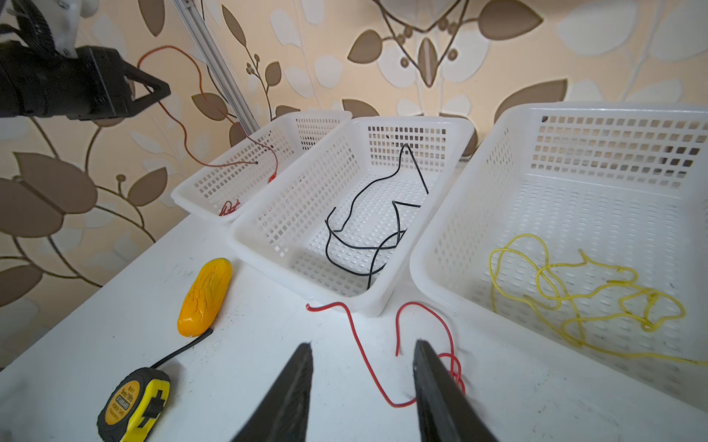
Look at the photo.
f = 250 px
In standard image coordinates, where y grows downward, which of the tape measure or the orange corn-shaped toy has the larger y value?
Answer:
the tape measure
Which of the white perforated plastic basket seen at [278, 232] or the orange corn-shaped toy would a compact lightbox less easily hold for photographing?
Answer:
the white perforated plastic basket
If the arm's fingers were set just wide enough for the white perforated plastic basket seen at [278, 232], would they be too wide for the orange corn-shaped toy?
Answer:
yes
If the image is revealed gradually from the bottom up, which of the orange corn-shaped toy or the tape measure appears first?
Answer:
the tape measure
